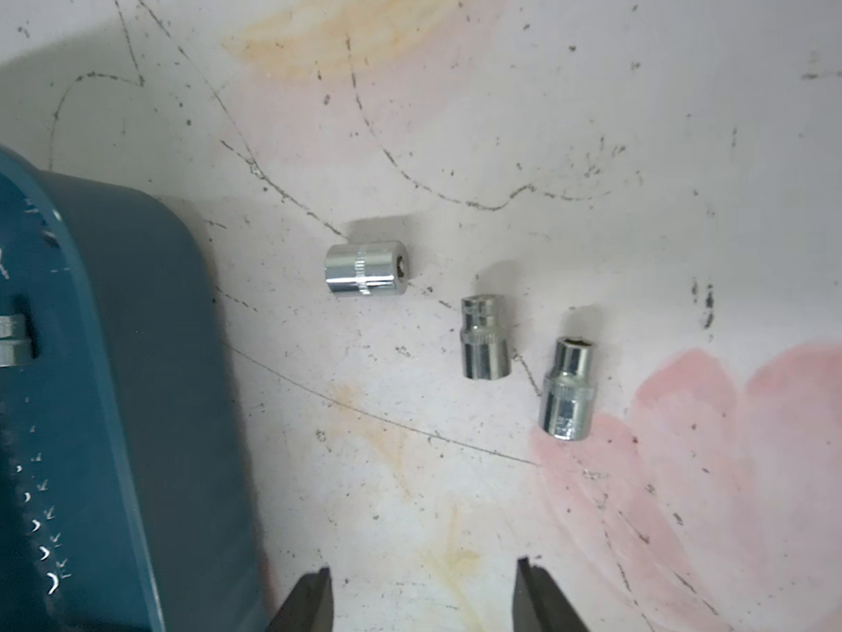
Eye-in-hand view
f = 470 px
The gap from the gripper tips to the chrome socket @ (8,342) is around 24.6 centimeters.
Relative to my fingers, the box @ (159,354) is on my left.
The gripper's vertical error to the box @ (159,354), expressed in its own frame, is 1.2 centimeters up.
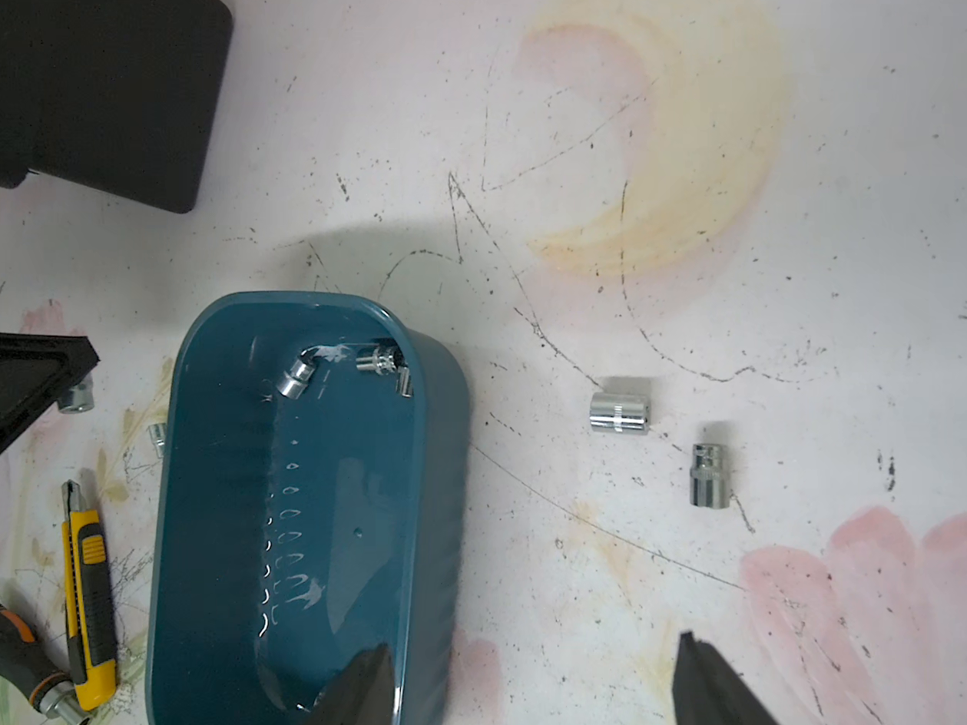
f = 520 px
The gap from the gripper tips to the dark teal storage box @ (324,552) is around 25.8 centimeters.
